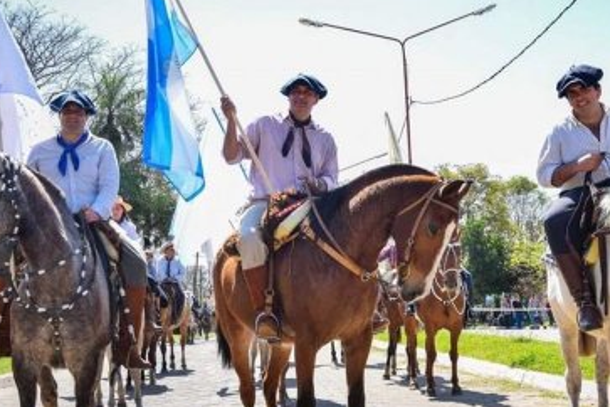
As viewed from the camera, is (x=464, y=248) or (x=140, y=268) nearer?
(x=140, y=268)

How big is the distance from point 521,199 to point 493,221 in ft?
19.8

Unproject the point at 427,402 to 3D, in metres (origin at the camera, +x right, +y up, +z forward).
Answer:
(1.81, -2.93, 11.43)

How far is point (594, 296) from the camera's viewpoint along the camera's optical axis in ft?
20.8

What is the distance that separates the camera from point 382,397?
12.3 m

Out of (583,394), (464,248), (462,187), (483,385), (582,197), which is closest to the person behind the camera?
(462,187)

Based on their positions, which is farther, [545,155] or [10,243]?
[545,155]

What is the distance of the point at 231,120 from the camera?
23.3ft

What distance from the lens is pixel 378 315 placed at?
26.4 feet

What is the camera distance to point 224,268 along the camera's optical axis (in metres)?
7.79

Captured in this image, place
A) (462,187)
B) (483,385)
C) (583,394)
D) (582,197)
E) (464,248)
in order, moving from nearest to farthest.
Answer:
1. (462,187)
2. (582,197)
3. (583,394)
4. (483,385)
5. (464,248)

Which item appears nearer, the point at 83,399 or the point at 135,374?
the point at 83,399

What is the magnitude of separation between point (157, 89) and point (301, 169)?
1936 millimetres

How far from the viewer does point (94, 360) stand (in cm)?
619

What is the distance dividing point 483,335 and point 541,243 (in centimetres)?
4697

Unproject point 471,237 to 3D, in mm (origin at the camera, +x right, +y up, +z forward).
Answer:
(14235, -2949, 66267)

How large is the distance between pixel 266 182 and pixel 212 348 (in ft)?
89.8

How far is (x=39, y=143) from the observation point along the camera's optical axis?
7381mm

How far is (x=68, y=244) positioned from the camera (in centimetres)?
614

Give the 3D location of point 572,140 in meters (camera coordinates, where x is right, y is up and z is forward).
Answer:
(2.46, 0.58, 7.08)

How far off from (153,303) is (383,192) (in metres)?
8.48

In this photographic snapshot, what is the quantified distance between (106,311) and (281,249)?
150cm

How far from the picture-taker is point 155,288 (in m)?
14.2
